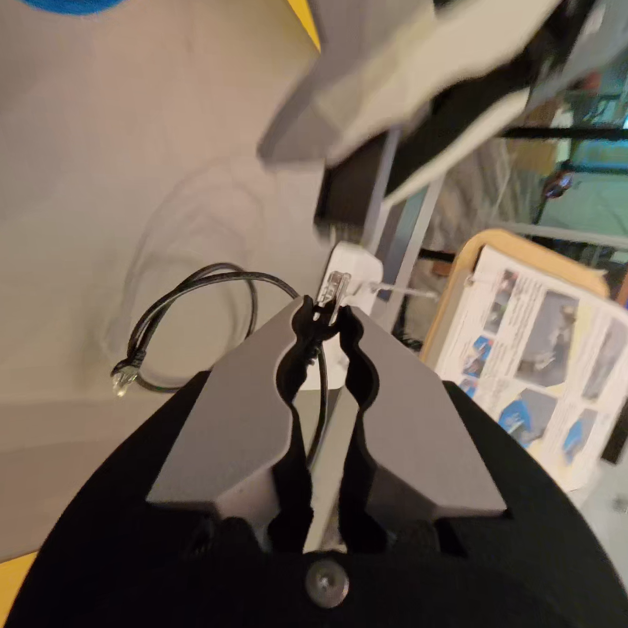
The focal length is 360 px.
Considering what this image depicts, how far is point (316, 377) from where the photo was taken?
53.8 cm

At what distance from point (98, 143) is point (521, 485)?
0.945 feet

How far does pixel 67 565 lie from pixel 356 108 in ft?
0.372

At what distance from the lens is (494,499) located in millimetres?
61

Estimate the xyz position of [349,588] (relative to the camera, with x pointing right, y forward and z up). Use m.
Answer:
(0.005, 0.047, -0.039)

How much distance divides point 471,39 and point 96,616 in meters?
0.138

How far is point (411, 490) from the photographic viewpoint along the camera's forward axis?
2.48 inches

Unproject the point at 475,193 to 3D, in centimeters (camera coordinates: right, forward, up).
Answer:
(149.8, 332.1, 108.6)

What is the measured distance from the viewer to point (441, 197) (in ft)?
8.714

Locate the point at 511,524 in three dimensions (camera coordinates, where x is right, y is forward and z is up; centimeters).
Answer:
(3.4, 5.7, -3.6)

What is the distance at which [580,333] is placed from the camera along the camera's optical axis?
0.466 m

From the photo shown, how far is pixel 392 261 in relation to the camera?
656 millimetres

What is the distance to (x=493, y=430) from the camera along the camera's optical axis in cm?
7.6

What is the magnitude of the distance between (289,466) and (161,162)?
27.4cm

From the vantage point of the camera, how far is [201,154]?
0.989 feet

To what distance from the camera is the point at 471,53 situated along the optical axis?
100 mm
